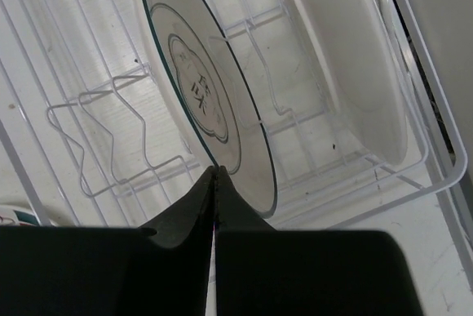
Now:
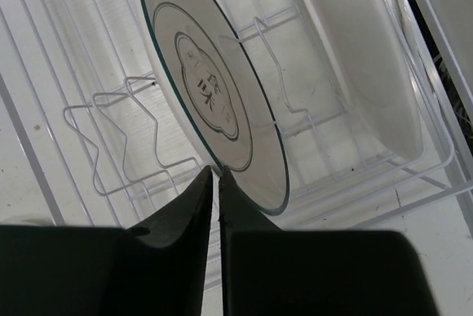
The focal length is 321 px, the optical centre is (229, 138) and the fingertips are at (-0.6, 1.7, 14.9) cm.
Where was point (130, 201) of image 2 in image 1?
[116, 199]
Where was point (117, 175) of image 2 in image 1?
[102, 176]
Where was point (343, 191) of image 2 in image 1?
[325, 187]
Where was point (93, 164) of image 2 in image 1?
[79, 166]
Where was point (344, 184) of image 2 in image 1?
[325, 180]
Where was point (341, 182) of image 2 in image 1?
[322, 178]
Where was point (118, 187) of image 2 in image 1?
[104, 187]
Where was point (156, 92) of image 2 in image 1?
[141, 90]
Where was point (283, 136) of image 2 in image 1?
[268, 135]
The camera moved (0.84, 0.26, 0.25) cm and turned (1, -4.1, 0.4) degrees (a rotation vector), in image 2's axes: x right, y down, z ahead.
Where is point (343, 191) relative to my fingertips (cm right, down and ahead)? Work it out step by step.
In image 1: (325, 187)
Lens distortion: small
Without the rotation = (325, 187) rotated by (-1, 4.1, -0.4) degrees = (351, 193)
Parallax in x = 351 − 343 = 8 px, too small to triangulate
Depth by eye ≈ 32.9 cm
Right of the camera = (x − centre x) × depth ÷ focal length = (343 − 229) × 32.9 ÷ 321 = 11.7 cm
Down from the camera = (y − centre y) × depth ÷ focal length = (191 − 138) × 32.9 ÷ 321 = 5.4 cm
Offset = (right, down, depth) − fingertips = (11.7, 5.4, 32.9) − (-0.6, 1.7, 14.9) = (12.3, 3.7, 18.0) cm
Between the fingers? no
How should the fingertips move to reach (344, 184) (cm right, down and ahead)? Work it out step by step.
In image 1: (325, 180)
Lens distortion: small
Without the rotation = (325, 180) rotated by (-1, 4.1, -0.4) degrees = (351, 186)
Parallax in x = 351 − 344 = 7 px, too small to triangulate
Depth by eye ≈ 33.1 cm
Right of the camera = (x − centre x) × depth ÷ focal length = (344 − 229) × 33.1 ÷ 321 = 11.9 cm
Down from the camera = (y − centre y) × depth ÷ focal length = (184 − 138) × 33.1 ÷ 321 = 4.7 cm
Offset = (right, down, depth) − fingertips = (11.9, 4.7, 33.1) − (-0.6, 1.7, 14.9) = (12.5, 3.0, 18.2) cm
Between the fingers? no
